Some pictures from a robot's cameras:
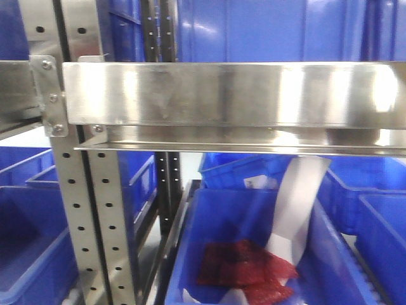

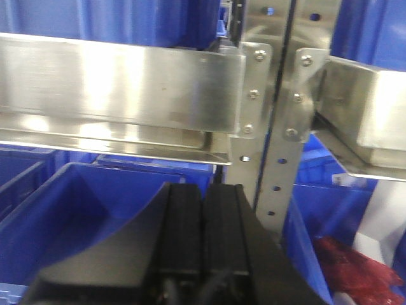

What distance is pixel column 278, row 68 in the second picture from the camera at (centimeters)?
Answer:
38
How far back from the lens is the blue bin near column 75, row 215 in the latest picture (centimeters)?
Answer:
91
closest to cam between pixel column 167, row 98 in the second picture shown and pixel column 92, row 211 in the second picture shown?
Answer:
pixel column 167, row 98 in the second picture shown
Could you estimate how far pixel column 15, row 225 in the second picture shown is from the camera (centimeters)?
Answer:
66
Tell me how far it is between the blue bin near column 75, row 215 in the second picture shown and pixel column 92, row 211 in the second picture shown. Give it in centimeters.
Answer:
5
